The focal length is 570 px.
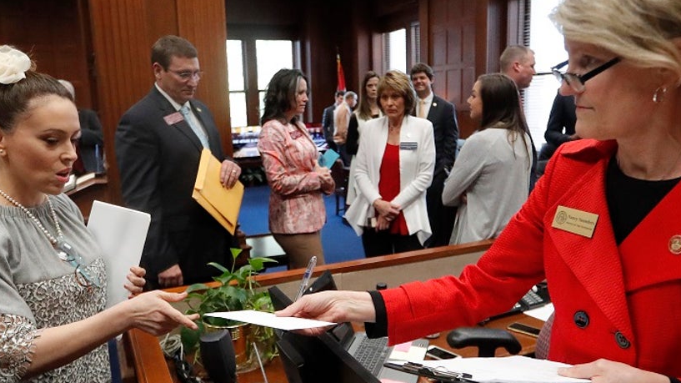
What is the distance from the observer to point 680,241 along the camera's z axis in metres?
0.84

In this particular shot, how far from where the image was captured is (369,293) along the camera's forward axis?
118 cm

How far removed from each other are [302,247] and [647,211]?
7.84 ft

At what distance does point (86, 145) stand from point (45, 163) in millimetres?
4729

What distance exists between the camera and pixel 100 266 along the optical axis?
1.48 metres

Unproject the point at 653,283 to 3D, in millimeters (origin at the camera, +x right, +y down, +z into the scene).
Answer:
(479, 141, 862)

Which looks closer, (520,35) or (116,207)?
(116,207)

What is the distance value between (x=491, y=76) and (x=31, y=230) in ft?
7.51

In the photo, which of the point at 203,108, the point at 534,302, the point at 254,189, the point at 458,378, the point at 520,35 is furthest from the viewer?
the point at 254,189

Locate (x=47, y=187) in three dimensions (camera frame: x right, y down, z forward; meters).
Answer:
(-0.68, -0.01, 1.34)

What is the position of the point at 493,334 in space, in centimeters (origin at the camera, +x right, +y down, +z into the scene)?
(51, 48, 188)

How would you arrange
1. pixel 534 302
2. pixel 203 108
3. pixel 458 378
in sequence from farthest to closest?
pixel 203 108 → pixel 534 302 → pixel 458 378

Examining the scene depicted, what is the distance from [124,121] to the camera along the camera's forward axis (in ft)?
8.17

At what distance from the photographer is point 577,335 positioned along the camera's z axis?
97 cm

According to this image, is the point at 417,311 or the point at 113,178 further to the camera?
the point at 113,178

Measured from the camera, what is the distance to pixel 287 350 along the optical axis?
1.05 metres

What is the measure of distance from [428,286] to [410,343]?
2.57 feet

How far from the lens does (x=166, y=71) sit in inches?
99.8

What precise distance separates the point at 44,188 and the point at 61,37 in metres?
8.40

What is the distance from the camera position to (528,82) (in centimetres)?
412

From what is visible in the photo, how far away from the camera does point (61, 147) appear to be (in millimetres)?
1340

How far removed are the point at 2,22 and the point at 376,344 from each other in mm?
8658

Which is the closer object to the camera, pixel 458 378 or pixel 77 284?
pixel 458 378
